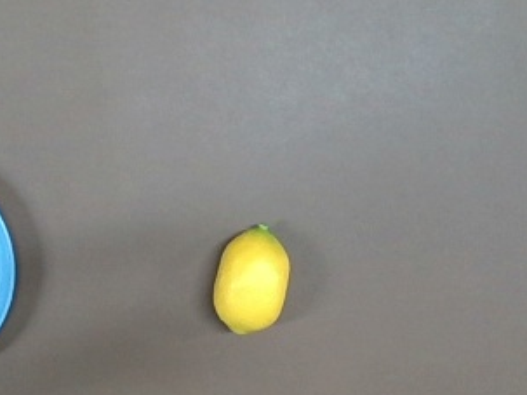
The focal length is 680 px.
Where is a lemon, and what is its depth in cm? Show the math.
Position in the image: (254, 270)
Edge pixels: (240, 333), (264, 225)
Apparent span = sqrt((264 - 240)^2 + (333 - 225)^2) = 111 px
Actual span ≈ 9.1 cm
Depth = focal length * actual span / apparent span = 680 * 9.1 / 111 = 55.7 cm
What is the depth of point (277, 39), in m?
0.57
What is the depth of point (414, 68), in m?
0.57
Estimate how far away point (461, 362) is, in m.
0.61
